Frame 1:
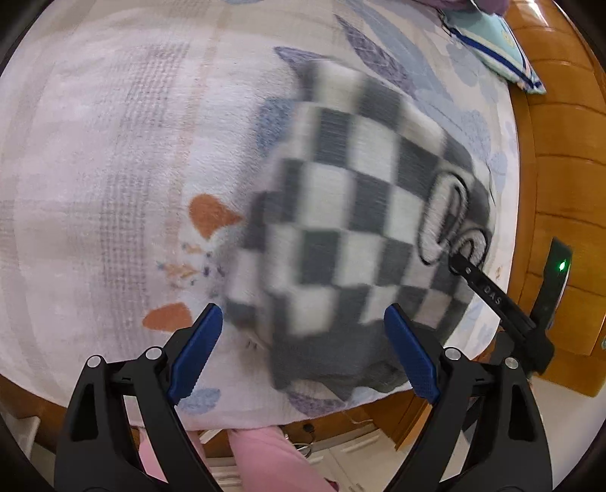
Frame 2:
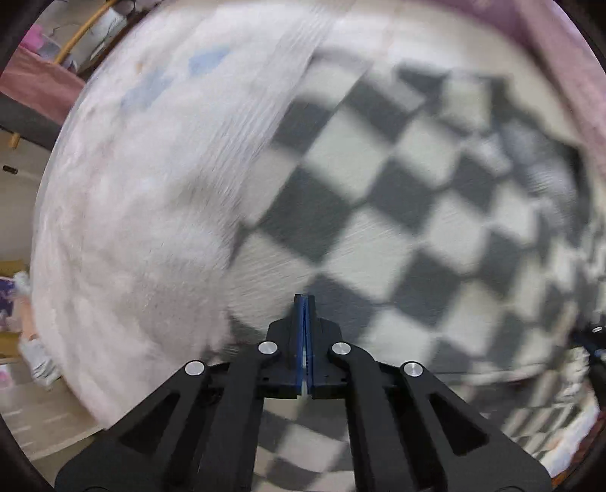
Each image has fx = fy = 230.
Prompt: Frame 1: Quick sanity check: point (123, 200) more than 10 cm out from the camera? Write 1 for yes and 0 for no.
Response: 1

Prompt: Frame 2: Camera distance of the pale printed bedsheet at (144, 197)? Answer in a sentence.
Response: Looking through the camera, the pale printed bedsheet at (144, 197) is about 13.4 cm away.

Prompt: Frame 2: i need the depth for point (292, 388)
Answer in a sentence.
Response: The image puts point (292, 388) at a depth of 5.6 cm.

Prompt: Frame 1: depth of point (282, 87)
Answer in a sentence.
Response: In camera coordinates, point (282, 87) has a depth of 23.9 cm.

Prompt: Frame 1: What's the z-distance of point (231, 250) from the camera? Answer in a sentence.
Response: Along the camera's viewing axis, point (231, 250) is 25.2 cm out.

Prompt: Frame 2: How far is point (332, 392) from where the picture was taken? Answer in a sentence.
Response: The camera sees point (332, 392) at a depth of 5.7 cm.

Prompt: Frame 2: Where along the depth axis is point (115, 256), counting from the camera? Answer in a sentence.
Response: The distance from the camera to point (115, 256) is 13.0 cm.

